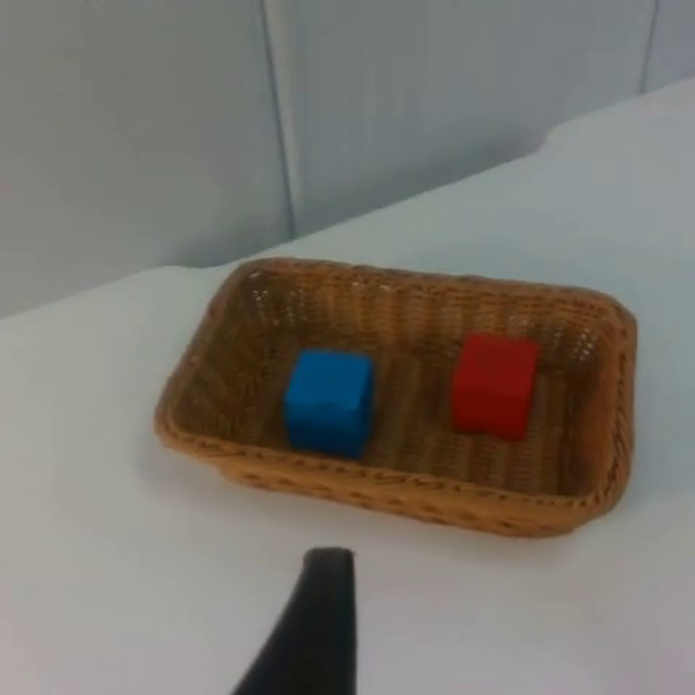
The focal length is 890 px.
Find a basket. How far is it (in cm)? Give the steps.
Location: (400, 500)
Edges: (175, 369), (633, 422)
Size in the image = √((633 - 175)² + (422 - 369)²) = 461 px
Actual size ≈ 29.4 cm
Distance = focal length × actual size / size in the image = 890 × 29.4 / 461 = 56.8 cm
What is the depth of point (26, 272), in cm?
73.0
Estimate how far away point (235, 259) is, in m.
0.82
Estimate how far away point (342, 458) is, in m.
0.60
